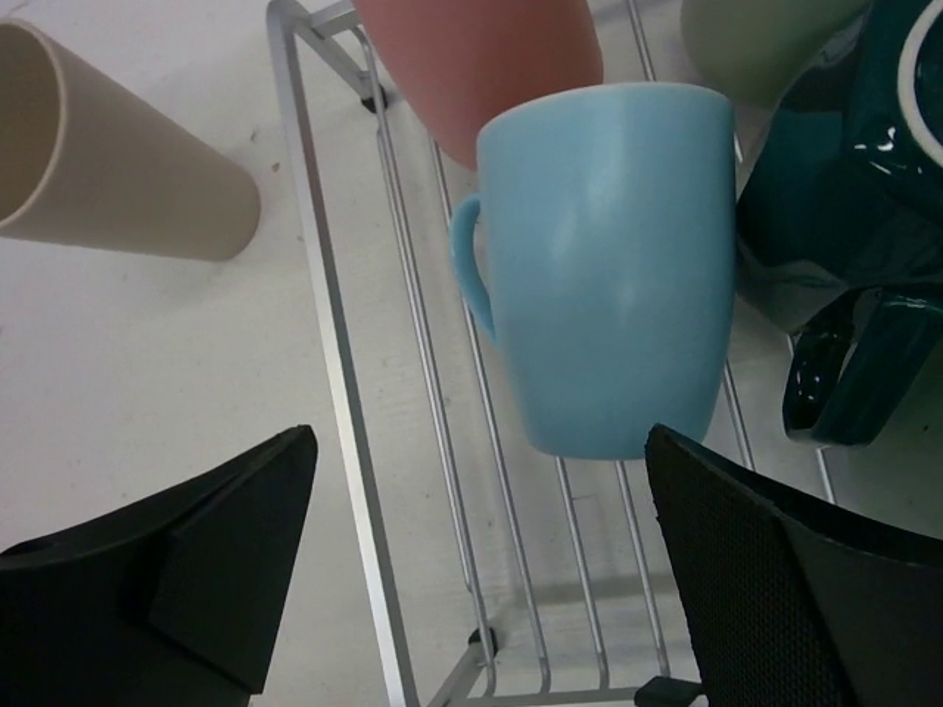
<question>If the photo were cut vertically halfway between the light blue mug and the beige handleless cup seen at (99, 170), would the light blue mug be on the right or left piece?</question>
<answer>right</answer>
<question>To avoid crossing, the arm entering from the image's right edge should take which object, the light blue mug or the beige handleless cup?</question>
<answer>the light blue mug</answer>
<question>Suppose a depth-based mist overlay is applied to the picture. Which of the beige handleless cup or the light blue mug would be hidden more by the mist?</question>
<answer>the beige handleless cup</answer>
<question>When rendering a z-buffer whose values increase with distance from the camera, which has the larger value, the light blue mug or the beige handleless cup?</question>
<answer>the beige handleless cup</answer>
